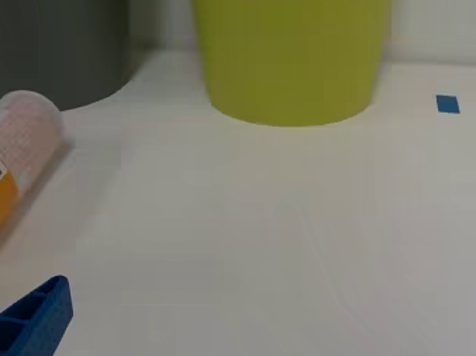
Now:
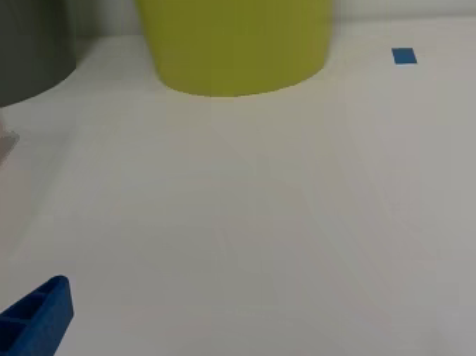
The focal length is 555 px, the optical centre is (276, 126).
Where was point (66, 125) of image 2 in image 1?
[119, 137]
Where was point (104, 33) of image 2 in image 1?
[164, 46]
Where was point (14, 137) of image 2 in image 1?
[71, 144]
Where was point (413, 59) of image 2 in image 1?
[456, 109]
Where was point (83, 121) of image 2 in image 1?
[135, 135]
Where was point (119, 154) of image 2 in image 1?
[165, 172]
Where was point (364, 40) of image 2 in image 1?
[410, 81]
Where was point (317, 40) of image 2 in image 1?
[365, 80]
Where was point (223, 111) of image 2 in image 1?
[267, 141]
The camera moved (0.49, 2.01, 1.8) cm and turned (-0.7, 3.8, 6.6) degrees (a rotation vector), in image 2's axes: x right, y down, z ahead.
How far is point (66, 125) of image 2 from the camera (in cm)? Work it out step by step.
Same point in image 1: (119, 137)
Lens distortion: small
Corrected for the turn = (119, 137) rotated by (0.7, -3.8, -6.6) degrees = (81, 151)
Shift in y = 151 - 125 = 26 px
Pixels from centre = 151 - 126 = 25 px
Depth = (focal length * move down - pixels from centre * move ahead) / shift = (555 * 2.01 - 25 * 1.8) / 26 = (1115.55 - 45) / 26 = 1070.55 / 26 = 41.2 cm
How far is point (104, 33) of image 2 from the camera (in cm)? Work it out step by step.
Same point in image 1: (164, 46)
Lens distortion: small
Corrected for the turn = (164, 46) rotated by (0.7, -3.8, -6.6) degrees = (116, 54)
Shift in y = 54 - 33 = 21 px
Pixels from centre = 54 - 126 = -72 px
Depth = (focal length * move down - pixels from centre * move ahead) / shift = (555 * 2.01 - (-72) * 1.8) / 21 = (1115.55 - (-129.6)) / 21 = 1245.15 / 21 = 59.3 cm
